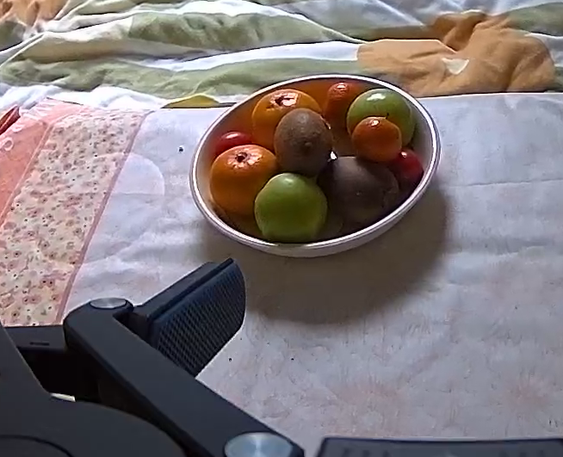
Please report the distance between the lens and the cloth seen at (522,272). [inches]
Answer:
I'd say 17.1 in.
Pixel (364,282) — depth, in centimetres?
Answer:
Around 46.1 cm.
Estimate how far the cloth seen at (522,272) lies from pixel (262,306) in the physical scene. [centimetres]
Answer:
Close to 18.8 cm.
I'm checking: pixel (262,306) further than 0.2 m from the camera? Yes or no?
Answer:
Yes.
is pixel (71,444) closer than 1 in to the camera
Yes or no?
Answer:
No.
